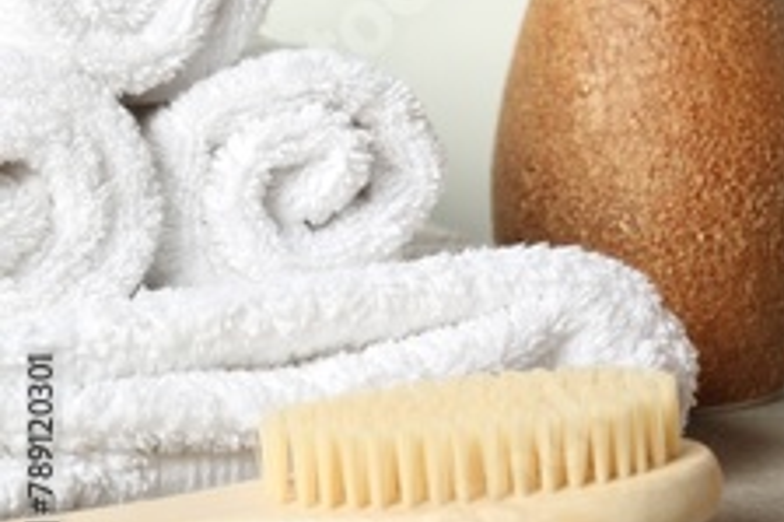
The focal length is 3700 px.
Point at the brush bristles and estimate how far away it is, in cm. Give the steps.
Location: (470, 439)
Edge pixels: (264, 460), (680, 418)
Size in pixels = √((680 - 264)² + (460 - 418)²) = 418 px
Actual size ≈ 8.5 cm
Depth = focal length · actual size / size in pixels = 3700 · 8.5 / 418 = 75.2 cm
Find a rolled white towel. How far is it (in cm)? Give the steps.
Location: (292, 169)
Edge pixels: (166, 197), (435, 138)
Size in pixels = √((435 - 166)² + (197 - 138)²) = 275 px
Actual size ≈ 6.2 cm
Depth = focal length · actual size / size in pixels = 3700 · 6.2 / 275 = 83.4 cm
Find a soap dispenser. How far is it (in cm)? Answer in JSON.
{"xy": [670, 64], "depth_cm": 90.1}
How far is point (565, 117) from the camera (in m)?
0.909
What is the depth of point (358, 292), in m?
0.809
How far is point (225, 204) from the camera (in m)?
0.828
